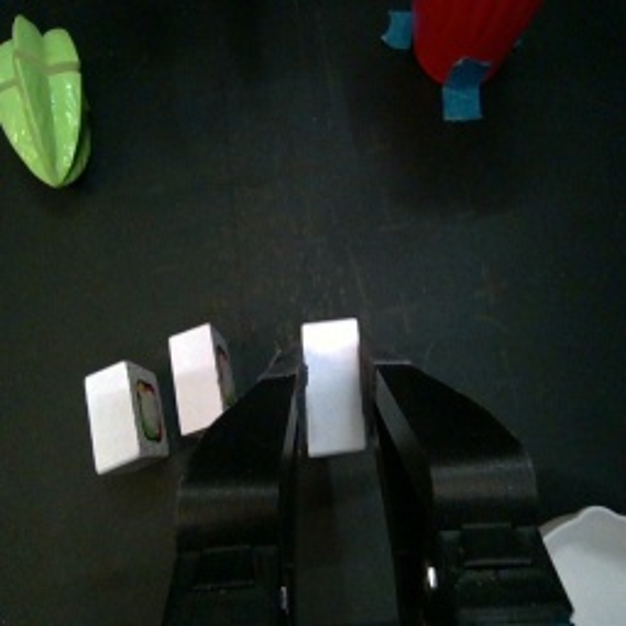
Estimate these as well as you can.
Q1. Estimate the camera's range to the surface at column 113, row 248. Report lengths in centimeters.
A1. 23.4

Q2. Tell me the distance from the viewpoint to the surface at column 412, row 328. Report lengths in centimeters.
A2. 22.4

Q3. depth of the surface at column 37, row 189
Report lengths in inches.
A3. 9.6

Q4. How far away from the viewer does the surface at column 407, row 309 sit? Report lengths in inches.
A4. 8.9

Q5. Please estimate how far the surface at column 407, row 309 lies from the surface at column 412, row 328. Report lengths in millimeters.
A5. 9

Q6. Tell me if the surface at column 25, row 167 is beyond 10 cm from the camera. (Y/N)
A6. Y

